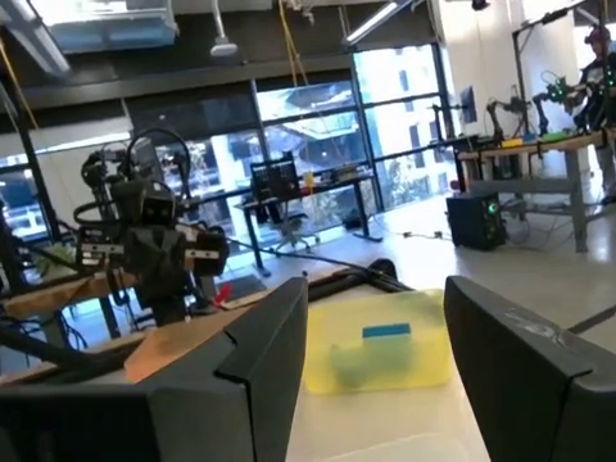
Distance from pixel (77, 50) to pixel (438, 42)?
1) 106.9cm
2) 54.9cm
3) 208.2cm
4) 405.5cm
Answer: 4)
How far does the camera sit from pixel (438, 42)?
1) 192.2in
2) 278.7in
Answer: 1)
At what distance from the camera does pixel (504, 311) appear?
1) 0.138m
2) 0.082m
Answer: 2)
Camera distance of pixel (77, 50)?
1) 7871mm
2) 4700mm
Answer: 2)
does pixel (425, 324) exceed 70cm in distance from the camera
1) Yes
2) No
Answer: 2)
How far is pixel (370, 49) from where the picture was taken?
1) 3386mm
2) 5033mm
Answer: 2)
